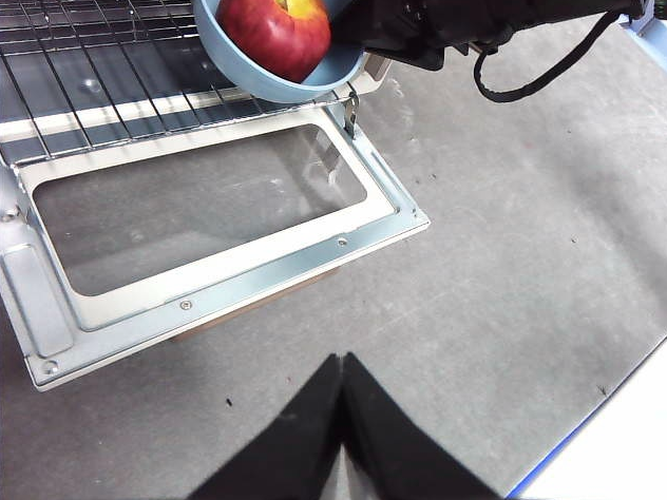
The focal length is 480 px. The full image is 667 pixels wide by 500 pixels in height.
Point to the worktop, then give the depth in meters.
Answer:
(503,262), 0.468 meters

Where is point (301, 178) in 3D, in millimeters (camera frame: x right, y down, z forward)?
(-29, -65, 437)

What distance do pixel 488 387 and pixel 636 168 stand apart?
44.3cm

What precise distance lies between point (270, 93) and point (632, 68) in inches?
30.13

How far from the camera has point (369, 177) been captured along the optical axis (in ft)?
1.378

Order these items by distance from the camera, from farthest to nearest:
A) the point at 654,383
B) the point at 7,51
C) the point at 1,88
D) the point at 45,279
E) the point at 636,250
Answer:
the point at 636,250 → the point at 654,383 → the point at 7,51 → the point at 1,88 → the point at 45,279

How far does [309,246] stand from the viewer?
35.0cm

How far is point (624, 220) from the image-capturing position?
571mm

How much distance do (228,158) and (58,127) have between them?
0.132 meters

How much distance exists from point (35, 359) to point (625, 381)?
1.536 ft

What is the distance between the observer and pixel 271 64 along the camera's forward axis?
1.048 feet

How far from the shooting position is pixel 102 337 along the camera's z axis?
27.2 cm

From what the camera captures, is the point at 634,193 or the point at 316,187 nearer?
the point at 316,187

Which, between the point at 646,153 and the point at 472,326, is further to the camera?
the point at 646,153

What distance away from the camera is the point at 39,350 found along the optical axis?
0.846ft

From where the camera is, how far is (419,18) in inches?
12.16

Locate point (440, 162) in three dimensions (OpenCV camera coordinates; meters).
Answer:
(0.115, -0.094, 0.513)

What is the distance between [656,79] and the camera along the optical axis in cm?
82.2
